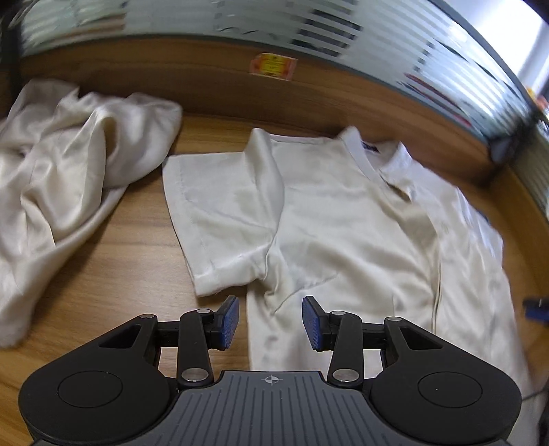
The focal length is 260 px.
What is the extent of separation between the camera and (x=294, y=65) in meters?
0.35

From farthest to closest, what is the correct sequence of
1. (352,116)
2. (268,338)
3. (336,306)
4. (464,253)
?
1. (352,116)
2. (464,253)
3. (336,306)
4. (268,338)

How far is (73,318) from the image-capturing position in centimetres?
15.5

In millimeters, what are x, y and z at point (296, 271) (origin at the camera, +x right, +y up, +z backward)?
(24, -42, -244)

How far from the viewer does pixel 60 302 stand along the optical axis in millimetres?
157

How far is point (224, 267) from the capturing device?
0.22 metres

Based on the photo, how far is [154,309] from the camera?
18.6 centimetres

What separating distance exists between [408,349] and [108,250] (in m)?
0.24

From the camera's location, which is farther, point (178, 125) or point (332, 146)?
point (332, 146)

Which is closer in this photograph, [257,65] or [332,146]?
[257,65]

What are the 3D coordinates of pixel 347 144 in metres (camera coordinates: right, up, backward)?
(0.131, 0.145, -0.409)

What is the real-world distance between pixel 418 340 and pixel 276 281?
0.550ft

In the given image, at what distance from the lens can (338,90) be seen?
1.274ft

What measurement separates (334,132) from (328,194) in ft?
0.64

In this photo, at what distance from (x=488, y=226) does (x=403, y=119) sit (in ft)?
1.08

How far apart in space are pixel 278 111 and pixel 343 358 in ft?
1.39

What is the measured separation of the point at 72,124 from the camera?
0.24 meters

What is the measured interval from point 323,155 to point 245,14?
26.2cm

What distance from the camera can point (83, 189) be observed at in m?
0.20

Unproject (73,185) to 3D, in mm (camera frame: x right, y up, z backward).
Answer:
(-206, 45, -201)

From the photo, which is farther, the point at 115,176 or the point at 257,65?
the point at 257,65

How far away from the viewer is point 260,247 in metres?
0.25

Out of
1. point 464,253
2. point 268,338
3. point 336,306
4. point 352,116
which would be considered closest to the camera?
point 268,338
